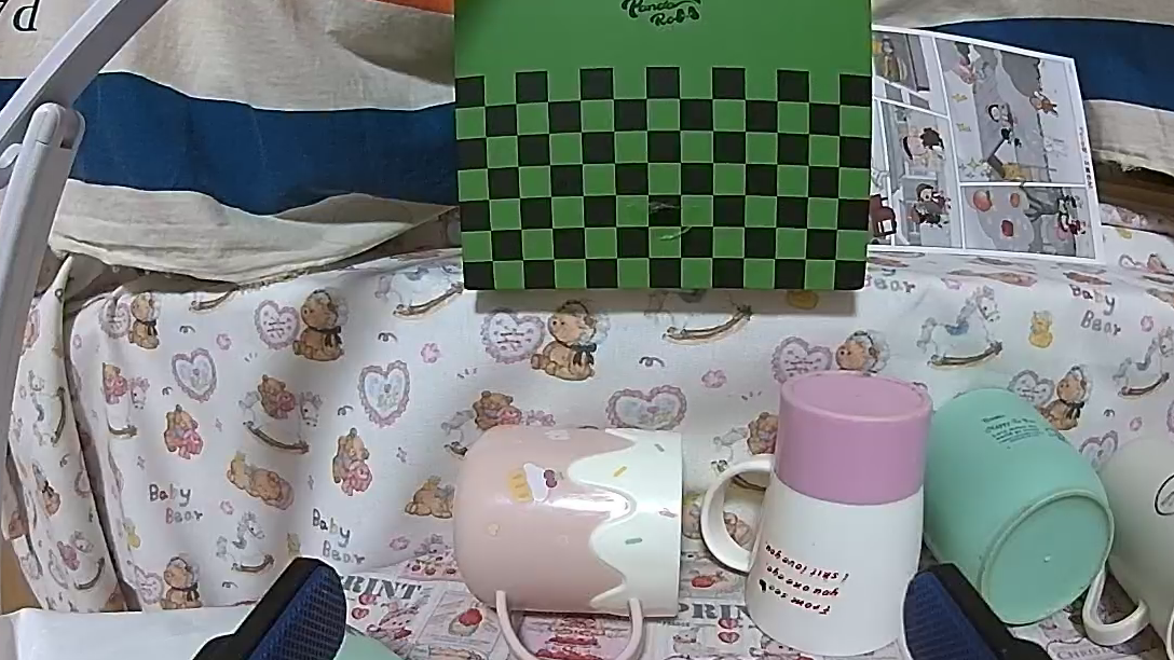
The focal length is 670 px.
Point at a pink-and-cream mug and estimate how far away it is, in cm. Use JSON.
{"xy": [570, 533], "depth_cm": 25.5}
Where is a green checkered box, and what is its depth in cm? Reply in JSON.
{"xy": [664, 149], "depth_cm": 26.0}
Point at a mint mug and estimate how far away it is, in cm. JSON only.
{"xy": [1018, 522], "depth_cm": 23.4}
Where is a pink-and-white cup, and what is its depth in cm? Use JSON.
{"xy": [845, 517], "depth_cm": 24.6}
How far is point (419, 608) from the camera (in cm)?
29.6
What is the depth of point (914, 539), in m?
0.255
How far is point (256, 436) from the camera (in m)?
0.338
